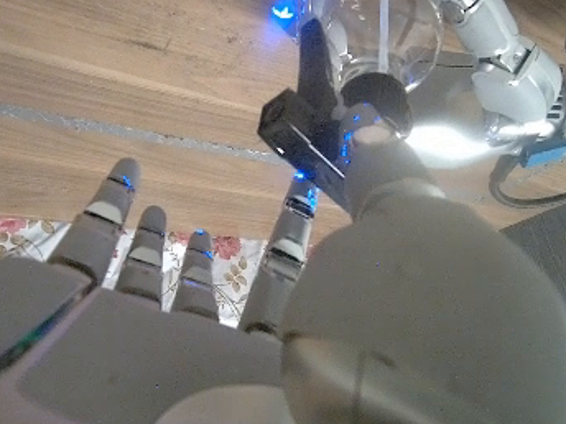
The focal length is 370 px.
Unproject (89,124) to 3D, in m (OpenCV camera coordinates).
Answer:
(-0.211, -0.088, 0.382)

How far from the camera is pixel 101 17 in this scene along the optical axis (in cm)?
28.4

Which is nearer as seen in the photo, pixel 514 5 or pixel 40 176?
pixel 514 5

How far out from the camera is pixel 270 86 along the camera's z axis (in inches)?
14.98

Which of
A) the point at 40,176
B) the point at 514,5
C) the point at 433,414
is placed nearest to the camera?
the point at 433,414

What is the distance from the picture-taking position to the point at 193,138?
0.43m

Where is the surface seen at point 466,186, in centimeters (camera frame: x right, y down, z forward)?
(30.9, -3.9, 67.0)

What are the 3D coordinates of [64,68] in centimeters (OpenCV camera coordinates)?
(-19.8, -12.0, 31.7)

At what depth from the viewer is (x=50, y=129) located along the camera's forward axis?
1.239 ft

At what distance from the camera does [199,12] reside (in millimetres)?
297

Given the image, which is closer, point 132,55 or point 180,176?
point 132,55

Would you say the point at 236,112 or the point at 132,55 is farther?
the point at 236,112

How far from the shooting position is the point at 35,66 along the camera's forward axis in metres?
0.31

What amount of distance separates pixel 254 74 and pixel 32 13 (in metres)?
0.19

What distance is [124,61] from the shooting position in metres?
0.32

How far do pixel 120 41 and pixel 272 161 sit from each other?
0.24 metres

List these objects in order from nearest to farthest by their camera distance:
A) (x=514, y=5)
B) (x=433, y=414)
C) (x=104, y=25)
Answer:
(x=433, y=414)
(x=104, y=25)
(x=514, y=5)

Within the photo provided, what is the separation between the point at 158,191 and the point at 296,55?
11.08 inches

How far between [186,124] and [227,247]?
0.34 meters

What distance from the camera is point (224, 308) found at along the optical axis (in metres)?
0.64

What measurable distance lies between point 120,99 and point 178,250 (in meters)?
0.34

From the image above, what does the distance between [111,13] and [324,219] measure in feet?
1.63

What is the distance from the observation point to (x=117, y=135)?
1.331 feet
